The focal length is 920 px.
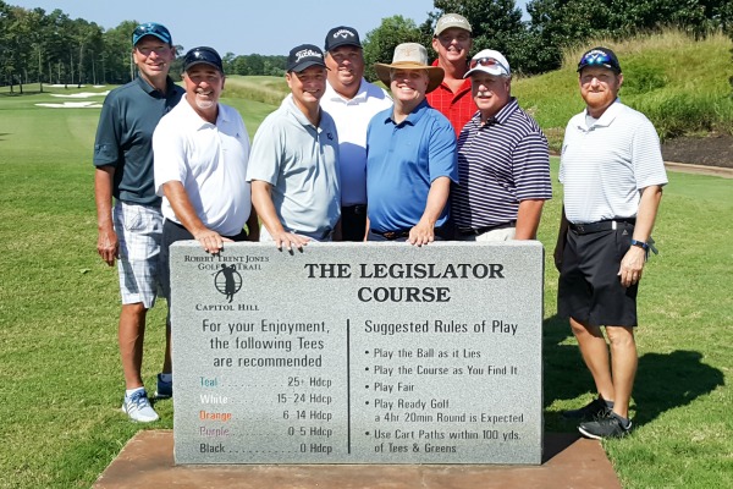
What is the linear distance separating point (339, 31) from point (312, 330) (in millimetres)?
1753

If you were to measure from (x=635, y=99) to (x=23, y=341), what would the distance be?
19655 mm

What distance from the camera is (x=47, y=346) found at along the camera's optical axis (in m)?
6.92

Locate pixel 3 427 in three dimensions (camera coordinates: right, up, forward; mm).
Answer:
(-2060, -1035, 5238)

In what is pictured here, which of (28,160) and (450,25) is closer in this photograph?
(450,25)

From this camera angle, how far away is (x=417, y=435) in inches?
177

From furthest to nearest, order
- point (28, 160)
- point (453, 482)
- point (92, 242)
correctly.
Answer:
point (28, 160) → point (92, 242) → point (453, 482)

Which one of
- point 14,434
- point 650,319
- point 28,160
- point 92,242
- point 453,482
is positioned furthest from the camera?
point 28,160

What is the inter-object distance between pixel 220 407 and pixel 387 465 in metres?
0.87

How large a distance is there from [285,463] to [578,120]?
2339mm

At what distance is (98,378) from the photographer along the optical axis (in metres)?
6.17

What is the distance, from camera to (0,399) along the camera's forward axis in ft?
18.8

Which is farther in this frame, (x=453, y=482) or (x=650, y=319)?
(x=650, y=319)

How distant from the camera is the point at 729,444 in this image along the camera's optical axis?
486 cm

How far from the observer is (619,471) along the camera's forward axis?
450 cm

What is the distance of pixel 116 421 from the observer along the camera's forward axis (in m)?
5.36

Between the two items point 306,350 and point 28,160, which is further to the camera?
point 28,160

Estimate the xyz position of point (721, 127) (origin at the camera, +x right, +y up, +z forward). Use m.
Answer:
(7.80, 2.56, 20.30)

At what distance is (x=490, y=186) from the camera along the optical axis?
4.77m

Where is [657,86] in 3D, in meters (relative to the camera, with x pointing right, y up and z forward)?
(8.38, 4.55, 26.58)

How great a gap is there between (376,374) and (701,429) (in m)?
1.95

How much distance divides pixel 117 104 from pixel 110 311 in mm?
3286

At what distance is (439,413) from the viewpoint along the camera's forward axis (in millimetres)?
4484
